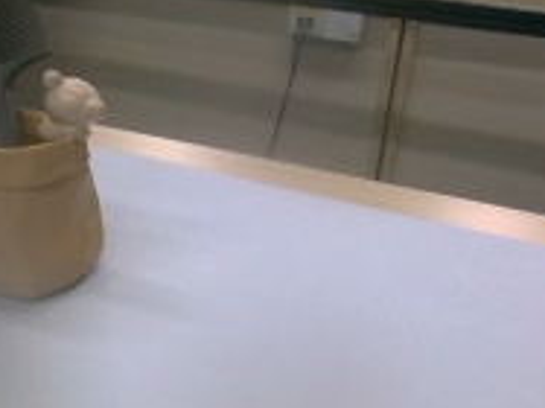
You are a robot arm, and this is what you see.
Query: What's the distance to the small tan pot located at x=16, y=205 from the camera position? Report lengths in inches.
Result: 11.1 in.
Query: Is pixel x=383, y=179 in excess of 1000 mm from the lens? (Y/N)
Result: Y.
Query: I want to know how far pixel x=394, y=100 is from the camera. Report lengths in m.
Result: 1.524 m.
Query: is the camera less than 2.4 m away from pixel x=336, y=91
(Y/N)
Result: Y.
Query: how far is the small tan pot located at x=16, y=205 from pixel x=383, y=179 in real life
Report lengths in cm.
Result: 138.3 cm.
